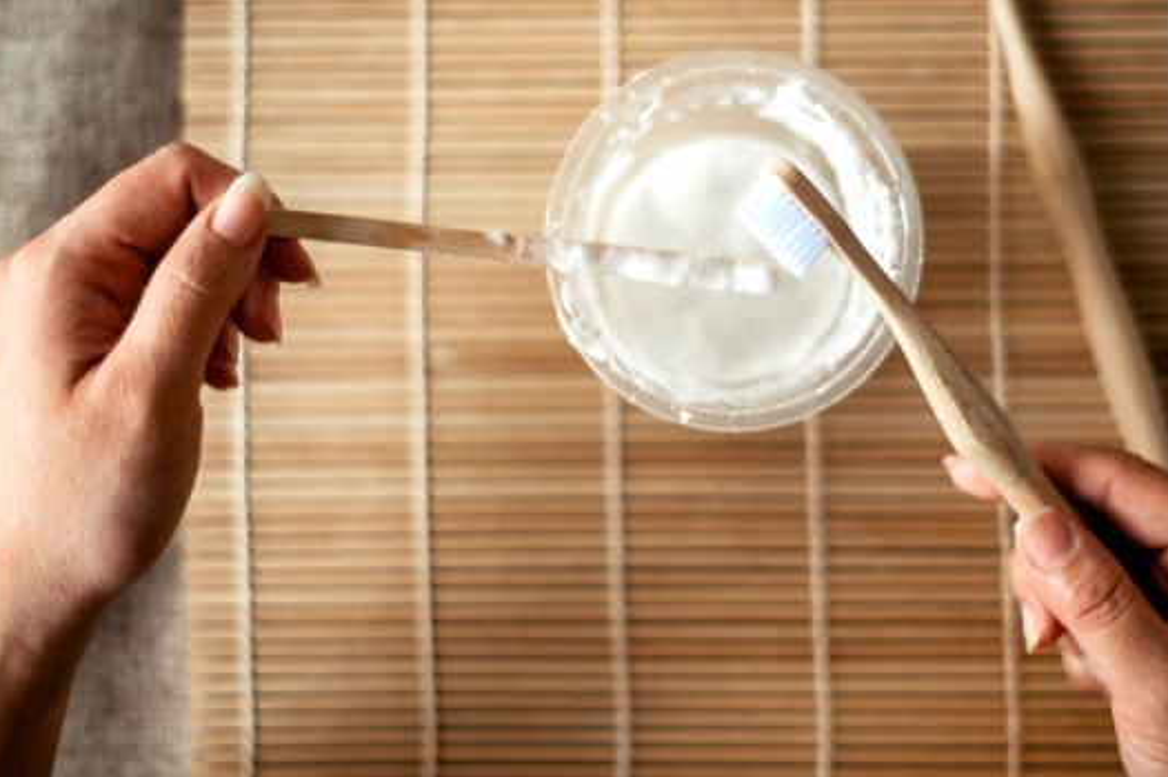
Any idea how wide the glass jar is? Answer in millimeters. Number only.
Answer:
104
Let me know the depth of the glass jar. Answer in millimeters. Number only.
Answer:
544
